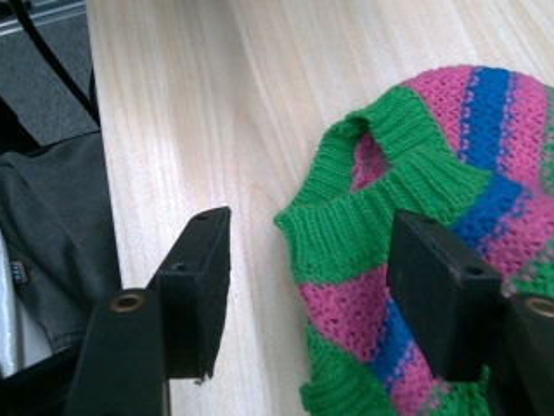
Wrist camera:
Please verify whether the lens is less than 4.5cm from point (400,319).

No.

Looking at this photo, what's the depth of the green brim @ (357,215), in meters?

Its depth is about 0.117m.

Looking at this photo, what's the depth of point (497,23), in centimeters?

Maybe 18.6cm.

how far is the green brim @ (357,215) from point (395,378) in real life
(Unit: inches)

About 1.9in.

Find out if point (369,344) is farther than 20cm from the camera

No.

